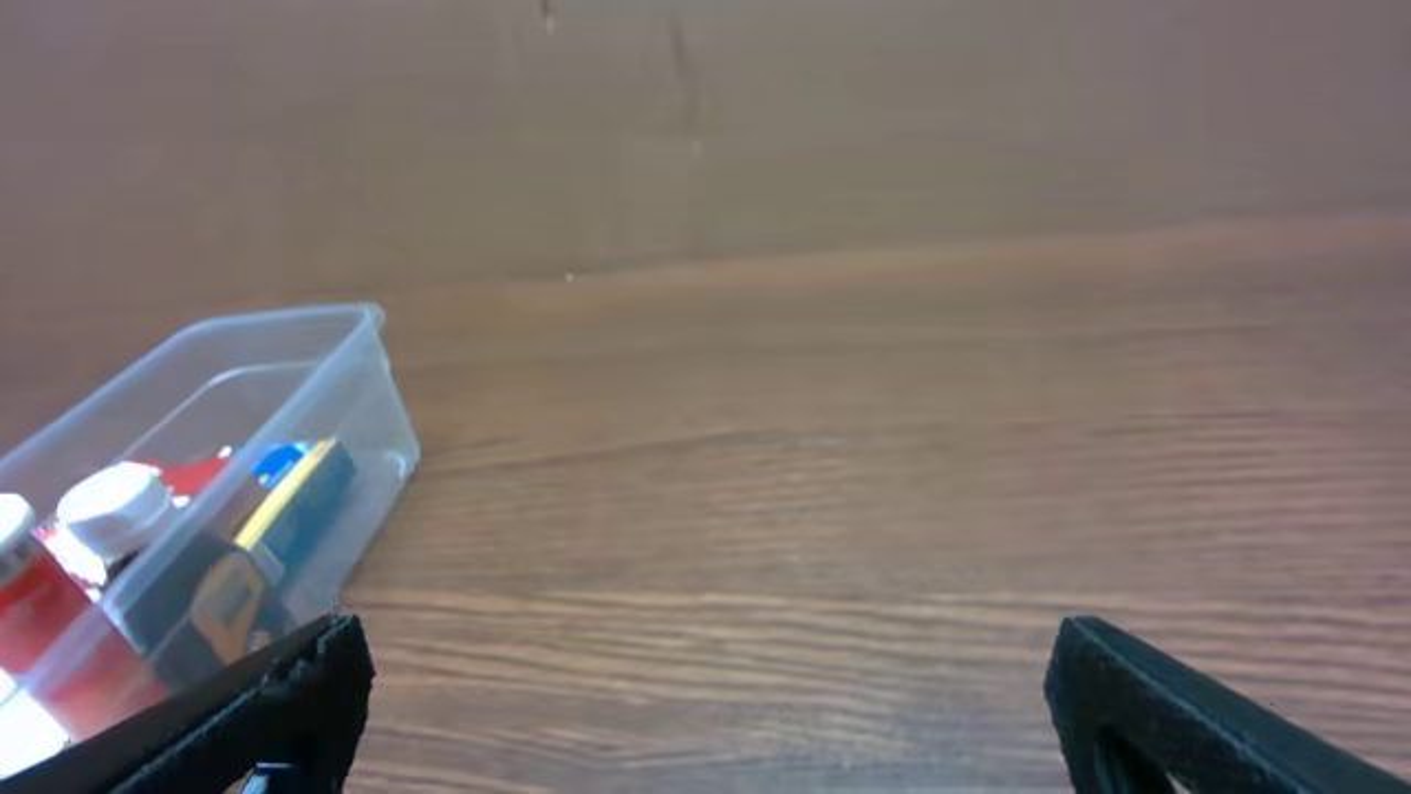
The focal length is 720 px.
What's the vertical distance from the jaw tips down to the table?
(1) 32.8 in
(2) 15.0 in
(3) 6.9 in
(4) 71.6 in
(3)
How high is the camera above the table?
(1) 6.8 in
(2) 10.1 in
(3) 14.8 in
(2)
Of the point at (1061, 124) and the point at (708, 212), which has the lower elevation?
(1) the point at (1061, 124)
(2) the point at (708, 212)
(2)
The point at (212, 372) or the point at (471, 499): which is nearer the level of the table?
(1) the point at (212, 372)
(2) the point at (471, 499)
(2)
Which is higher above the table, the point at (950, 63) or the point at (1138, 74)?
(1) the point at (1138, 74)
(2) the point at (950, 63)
(2)
